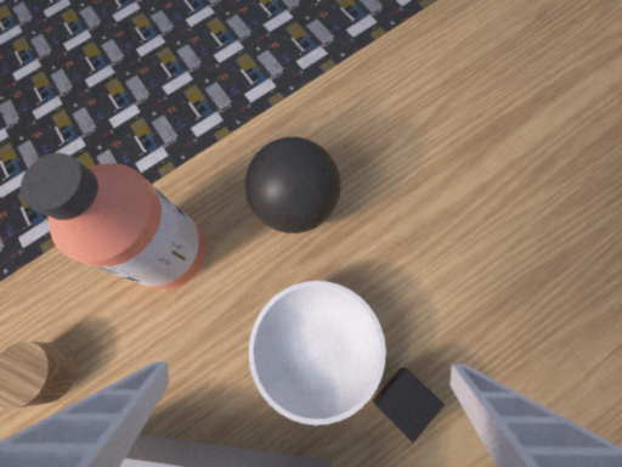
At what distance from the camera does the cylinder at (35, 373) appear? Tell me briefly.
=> It's about 9.8 inches away.
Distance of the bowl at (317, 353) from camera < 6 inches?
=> nope
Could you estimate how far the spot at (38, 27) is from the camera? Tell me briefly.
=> Roughly 62.5 inches.
